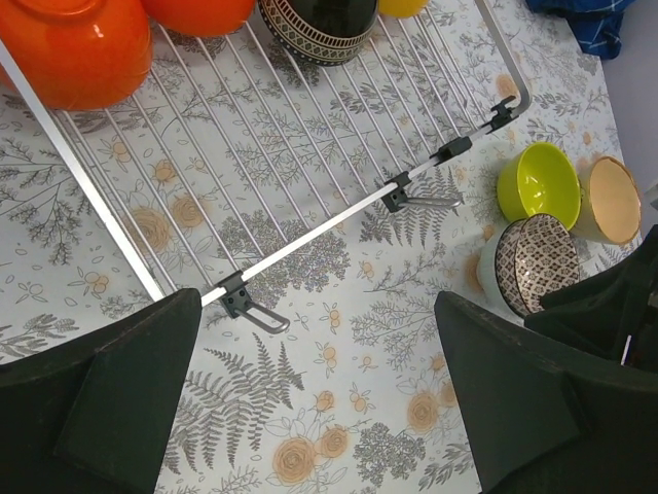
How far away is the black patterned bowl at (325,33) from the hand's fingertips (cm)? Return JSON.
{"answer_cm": 27.1}
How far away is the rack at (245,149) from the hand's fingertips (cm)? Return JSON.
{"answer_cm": 26.0}
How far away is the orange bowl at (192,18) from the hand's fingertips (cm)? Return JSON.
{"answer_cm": 26.5}
